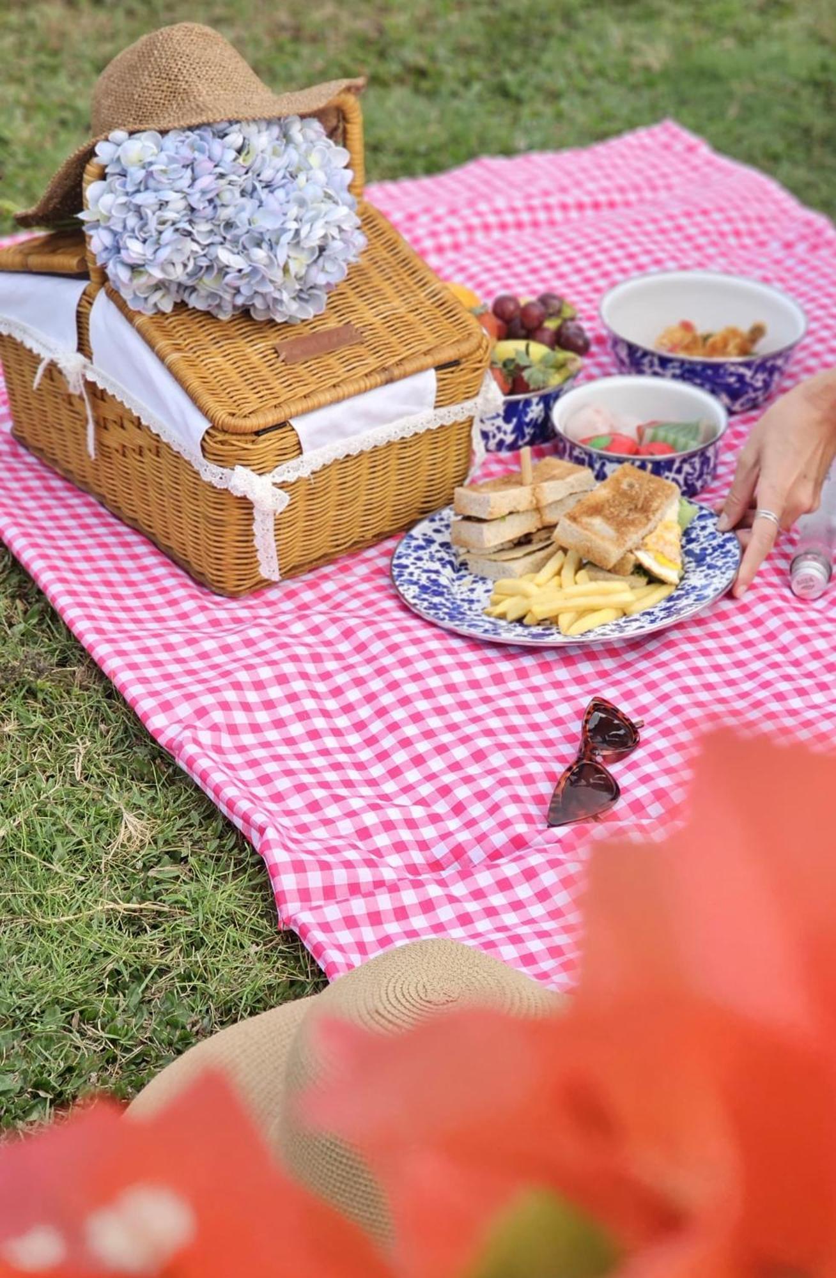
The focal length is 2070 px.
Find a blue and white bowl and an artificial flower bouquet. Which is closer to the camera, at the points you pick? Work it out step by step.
Blue and white bowl: at (708, 314), depth ≈ 193.6 cm
Artificial flower bouquet: at (226, 217), depth ≈ 147.7 cm
Compare the depths: 147.7 < 193.6
Closer: artificial flower bouquet
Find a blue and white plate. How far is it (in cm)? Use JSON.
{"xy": [473, 593], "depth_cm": 156.5}
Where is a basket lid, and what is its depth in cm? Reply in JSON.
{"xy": [321, 346], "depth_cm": 152.9}
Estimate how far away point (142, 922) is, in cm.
132.9
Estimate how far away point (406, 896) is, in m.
1.333
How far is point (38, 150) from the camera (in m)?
2.333
